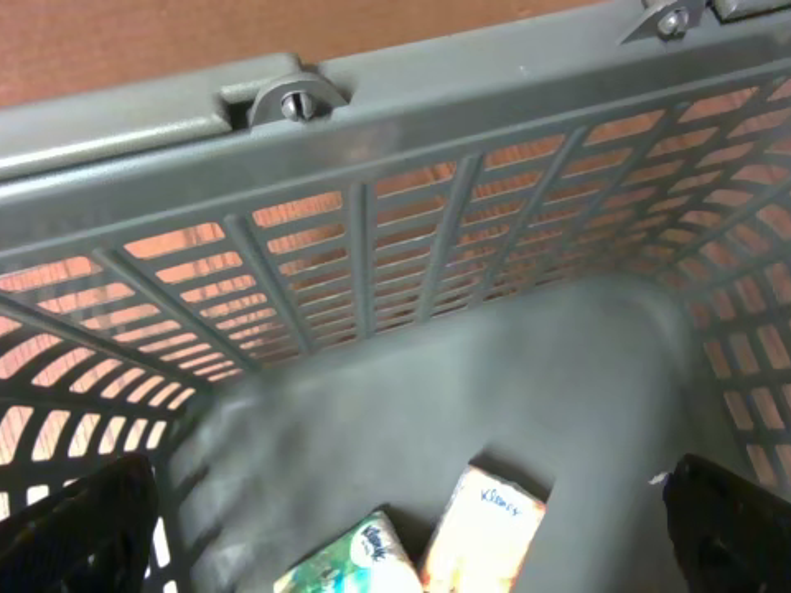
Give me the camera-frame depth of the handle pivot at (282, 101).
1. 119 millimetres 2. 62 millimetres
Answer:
1
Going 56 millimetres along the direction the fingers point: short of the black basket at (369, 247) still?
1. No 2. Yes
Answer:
2
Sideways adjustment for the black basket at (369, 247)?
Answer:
Left by 14 millimetres
